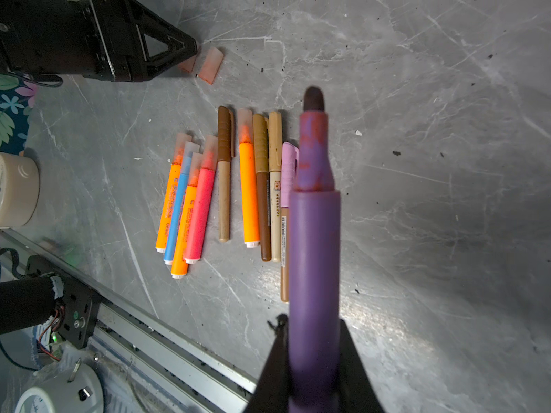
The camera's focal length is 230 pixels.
Compare the depth of the uncapped purple pen seen at (314, 250) and the surface at (195, 390). Which is farther?

I'd go with the surface at (195, 390).

Compare the depth of the surface at (353, 34) and the surface at (485, 40). Which is farther?

I'd go with the surface at (353, 34).

Tell me the distance from the viewpoint to the surface at (460, 54). Roughly is fine.

I'd estimate 16 cm.

Tell me the distance between the camera and the surface at (533, 40). Roughly is fine.

That's 14 cm.

From the camera, how far is the surface at (448, 157)? Roughly is fine.

Somewhere near 16 cm.

How far away does the surface at (407, 265) sit from the point where this was shot? Roughly is fine.

Depth: 17 cm.

How long would a straight line from the uncapped purple pen seen at (314, 250) to the surface at (353, 34) be? Roughly is fine.

It comes to 22 cm.

